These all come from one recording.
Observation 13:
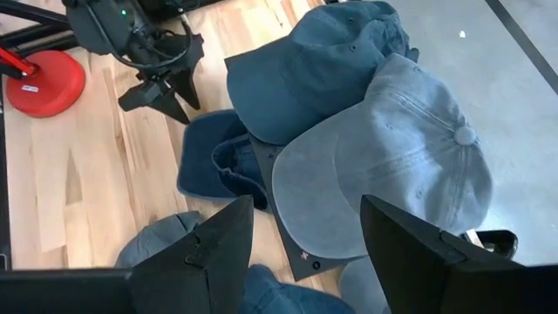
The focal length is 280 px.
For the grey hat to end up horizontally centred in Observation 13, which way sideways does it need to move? left
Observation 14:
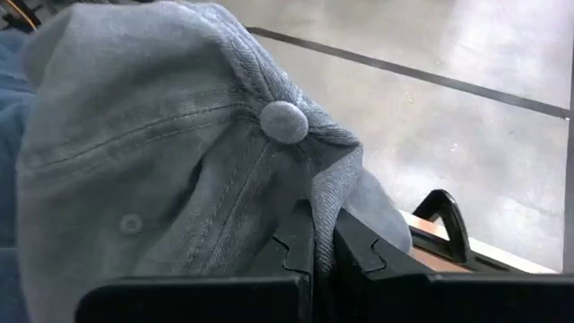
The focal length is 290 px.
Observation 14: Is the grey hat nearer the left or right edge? left
